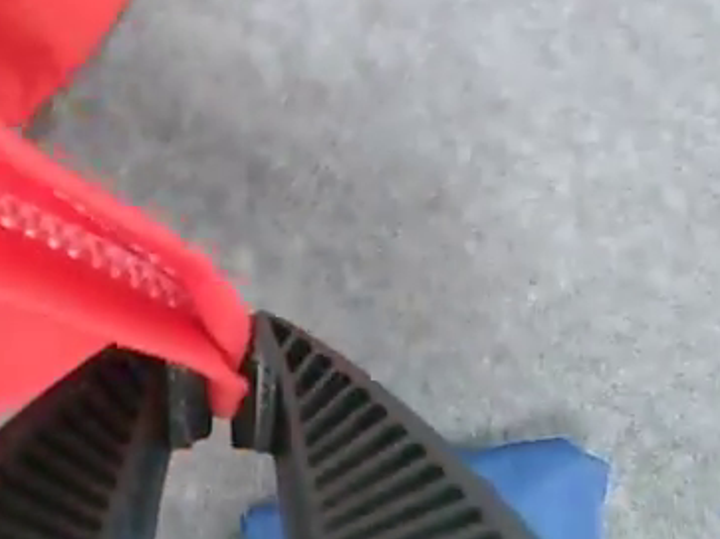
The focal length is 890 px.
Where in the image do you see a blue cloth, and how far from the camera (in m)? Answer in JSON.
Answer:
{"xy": [558, 502], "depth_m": 0.385}

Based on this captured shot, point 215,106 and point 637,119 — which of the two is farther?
point 637,119

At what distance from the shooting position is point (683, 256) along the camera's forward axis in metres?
0.480

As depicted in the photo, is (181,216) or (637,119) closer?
(181,216)

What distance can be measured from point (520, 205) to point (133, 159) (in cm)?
18.8

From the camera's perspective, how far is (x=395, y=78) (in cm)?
39.8

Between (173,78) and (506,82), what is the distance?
16.7 cm

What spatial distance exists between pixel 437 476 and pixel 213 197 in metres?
0.266

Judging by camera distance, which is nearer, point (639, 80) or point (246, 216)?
point (246, 216)

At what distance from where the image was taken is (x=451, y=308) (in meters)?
0.409

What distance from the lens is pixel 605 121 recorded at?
459mm

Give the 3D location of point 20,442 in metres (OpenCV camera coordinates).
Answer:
(-0.037, 0.019, 0.098)

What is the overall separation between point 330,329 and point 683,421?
205 mm

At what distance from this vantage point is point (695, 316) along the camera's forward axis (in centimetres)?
48.2

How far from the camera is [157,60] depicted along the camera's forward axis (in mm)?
344

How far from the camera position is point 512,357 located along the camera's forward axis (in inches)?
16.69

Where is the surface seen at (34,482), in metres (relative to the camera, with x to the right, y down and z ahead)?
(-0.034, 0.022, 0.093)

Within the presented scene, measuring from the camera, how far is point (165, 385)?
0.117 metres
